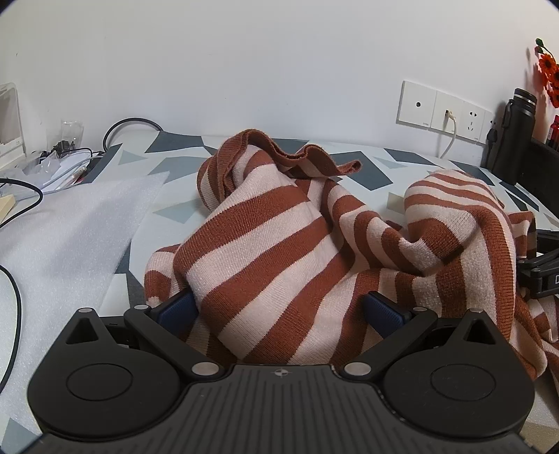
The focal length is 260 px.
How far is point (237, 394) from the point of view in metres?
0.05

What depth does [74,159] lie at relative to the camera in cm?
38.4

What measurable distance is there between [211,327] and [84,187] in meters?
0.34

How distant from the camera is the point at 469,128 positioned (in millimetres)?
476

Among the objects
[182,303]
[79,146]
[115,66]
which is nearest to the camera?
[182,303]

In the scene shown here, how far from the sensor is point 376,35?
14.66 inches

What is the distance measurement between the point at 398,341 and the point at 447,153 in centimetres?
61.5

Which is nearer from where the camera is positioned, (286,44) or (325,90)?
(286,44)

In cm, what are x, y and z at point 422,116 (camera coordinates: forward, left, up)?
(46.6, -30.6, 24.8)

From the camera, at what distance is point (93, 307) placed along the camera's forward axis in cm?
14.4

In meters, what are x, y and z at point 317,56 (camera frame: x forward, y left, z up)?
(0.401, -0.067, 0.322)

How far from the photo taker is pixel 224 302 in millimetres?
107

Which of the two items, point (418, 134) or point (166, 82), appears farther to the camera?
point (418, 134)

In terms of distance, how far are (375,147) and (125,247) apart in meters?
0.48

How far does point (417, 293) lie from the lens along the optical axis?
4.57 inches

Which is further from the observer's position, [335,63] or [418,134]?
[418,134]

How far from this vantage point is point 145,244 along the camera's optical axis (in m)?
0.20

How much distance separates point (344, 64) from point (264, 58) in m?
0.15

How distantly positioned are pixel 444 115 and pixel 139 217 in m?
0.61

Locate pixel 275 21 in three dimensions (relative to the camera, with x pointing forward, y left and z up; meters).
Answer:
(0.357, 0.011, 0.378)

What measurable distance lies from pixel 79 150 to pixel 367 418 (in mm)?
625

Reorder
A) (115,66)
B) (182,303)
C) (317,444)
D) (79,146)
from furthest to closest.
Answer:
(79,146)
(115,66)
(182,303)
(317,444)

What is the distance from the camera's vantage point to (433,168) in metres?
0.44
